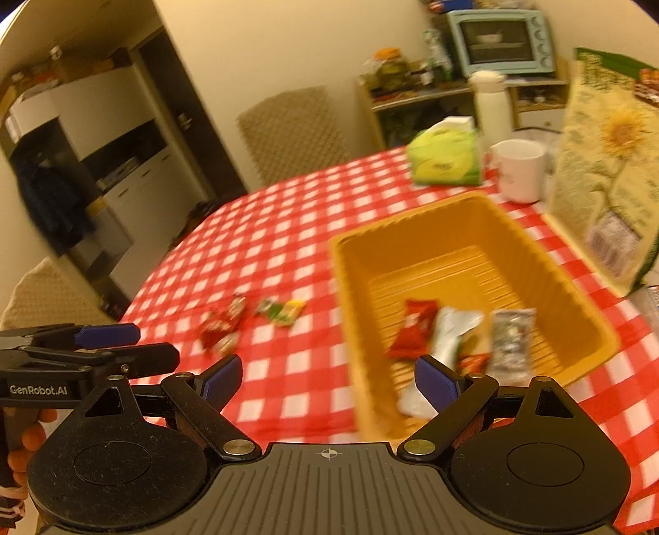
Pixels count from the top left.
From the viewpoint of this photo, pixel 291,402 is 31 cm away.
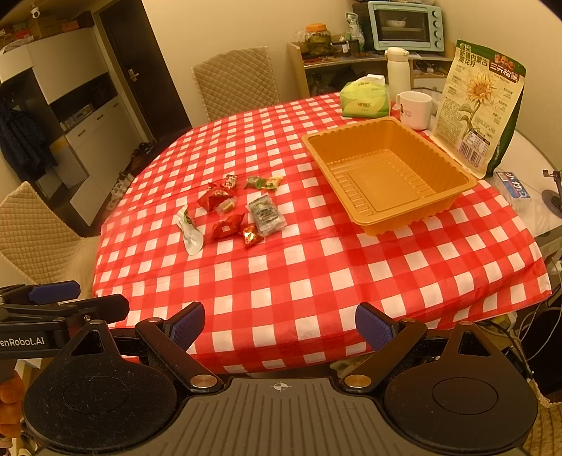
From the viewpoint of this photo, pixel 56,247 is 106 cm away.
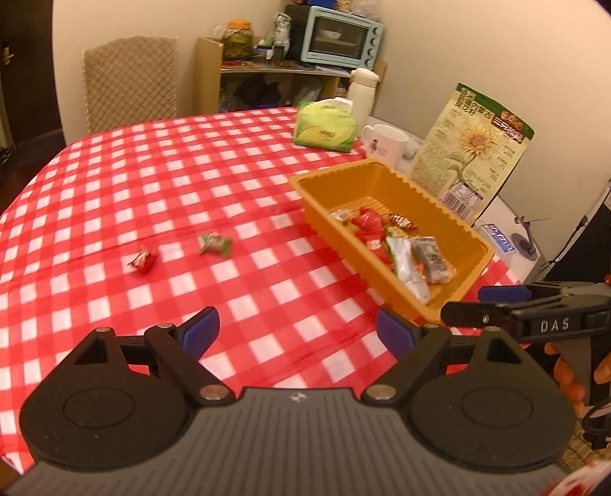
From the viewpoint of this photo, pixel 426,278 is 38 cm away.
